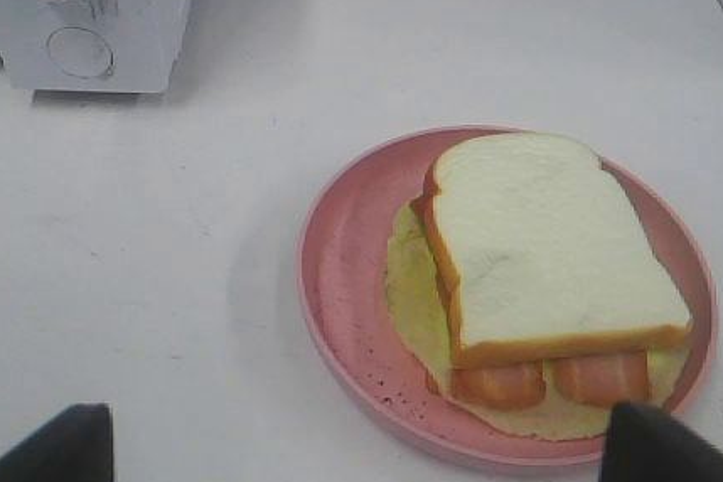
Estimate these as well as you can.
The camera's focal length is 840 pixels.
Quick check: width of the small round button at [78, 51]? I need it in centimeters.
3.6 centimeters.

